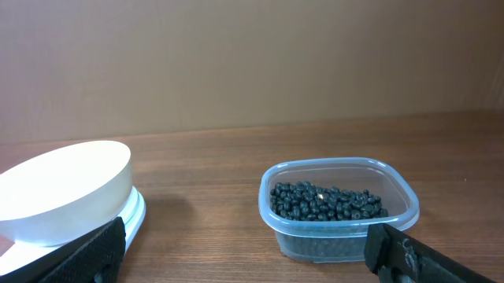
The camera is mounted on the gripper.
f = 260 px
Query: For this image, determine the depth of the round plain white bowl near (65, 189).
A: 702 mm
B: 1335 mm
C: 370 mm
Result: C
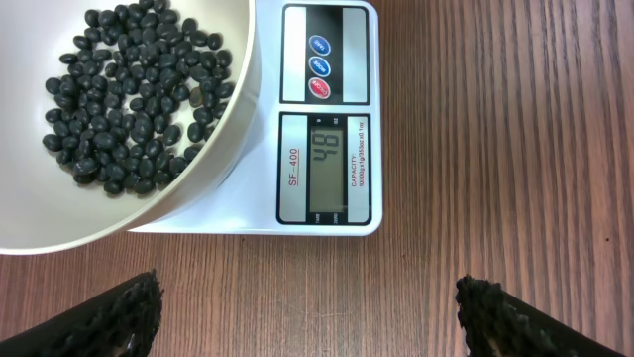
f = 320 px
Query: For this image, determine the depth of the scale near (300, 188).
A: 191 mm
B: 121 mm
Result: A
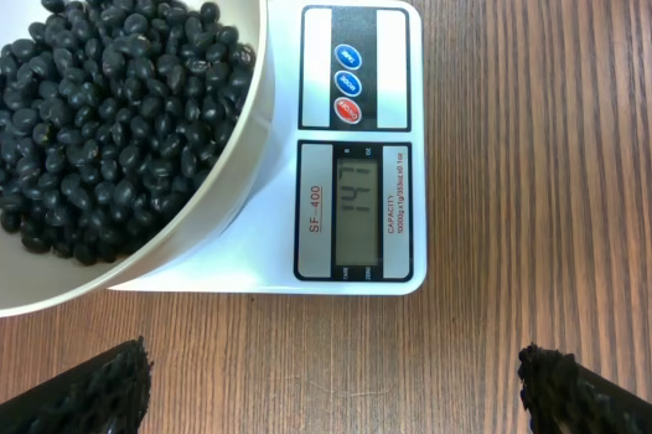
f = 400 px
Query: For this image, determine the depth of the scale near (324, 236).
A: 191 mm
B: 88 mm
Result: A
